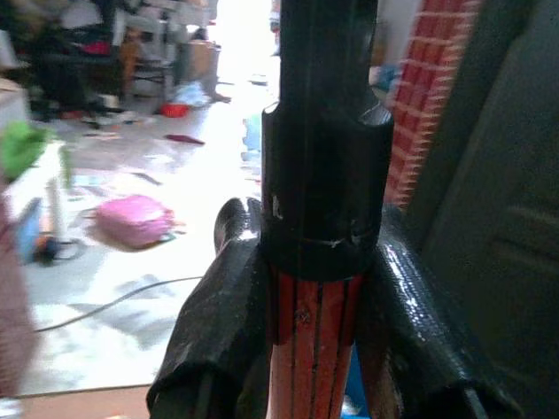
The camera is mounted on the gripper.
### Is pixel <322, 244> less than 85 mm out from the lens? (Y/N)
Y.

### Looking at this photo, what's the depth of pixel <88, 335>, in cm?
103

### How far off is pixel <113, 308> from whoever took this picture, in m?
1.13

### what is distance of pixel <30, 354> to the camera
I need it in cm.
93

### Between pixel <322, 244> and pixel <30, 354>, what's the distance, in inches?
45

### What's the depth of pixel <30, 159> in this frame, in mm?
1061

